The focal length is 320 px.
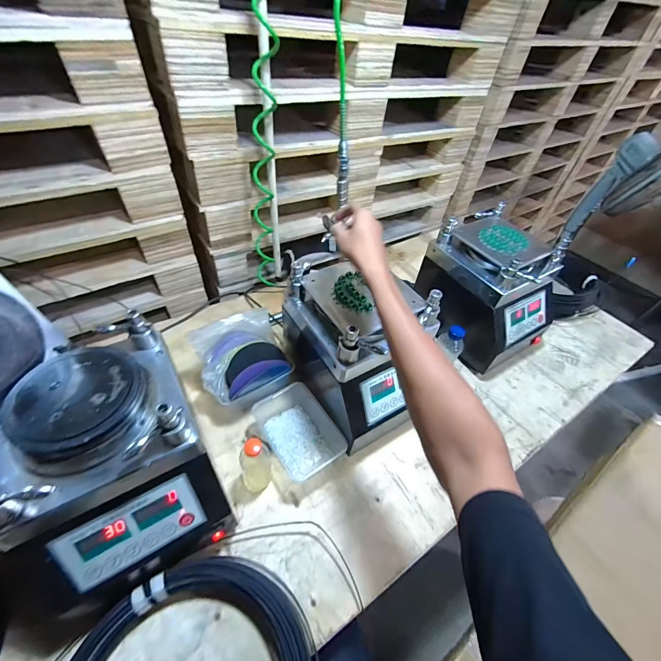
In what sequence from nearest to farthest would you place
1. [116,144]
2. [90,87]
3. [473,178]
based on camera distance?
[90,87], [116,144], [473,178]

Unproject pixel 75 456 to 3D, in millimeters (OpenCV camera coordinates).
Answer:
(-298, 147, 372)

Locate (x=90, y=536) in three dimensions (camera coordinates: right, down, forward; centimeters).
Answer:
(-28.8, 24.7, 38.2)

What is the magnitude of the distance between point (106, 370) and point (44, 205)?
629 millimetres

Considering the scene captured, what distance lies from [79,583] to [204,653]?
0.20 m

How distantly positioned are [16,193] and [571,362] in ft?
4.38

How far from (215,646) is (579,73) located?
6.744 feet

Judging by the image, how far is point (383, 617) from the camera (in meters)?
0.87

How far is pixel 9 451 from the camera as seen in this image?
369 mm

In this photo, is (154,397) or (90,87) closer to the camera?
(154,397)

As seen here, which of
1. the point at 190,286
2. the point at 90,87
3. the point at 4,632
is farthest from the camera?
the point at 190,286

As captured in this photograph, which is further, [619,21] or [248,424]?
[619,21]

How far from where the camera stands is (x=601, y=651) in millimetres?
174

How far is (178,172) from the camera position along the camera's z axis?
84.1 cm

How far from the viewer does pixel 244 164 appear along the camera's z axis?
809 mm

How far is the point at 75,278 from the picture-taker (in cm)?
79.0

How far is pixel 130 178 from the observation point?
27.76 inches

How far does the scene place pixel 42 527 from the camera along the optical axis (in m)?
0.35

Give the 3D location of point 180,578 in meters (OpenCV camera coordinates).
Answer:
(-0.216, 0.356, 0.457)

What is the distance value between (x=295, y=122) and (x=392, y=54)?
12.77 inches

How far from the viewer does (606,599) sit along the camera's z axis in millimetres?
671

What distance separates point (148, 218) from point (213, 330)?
361mm
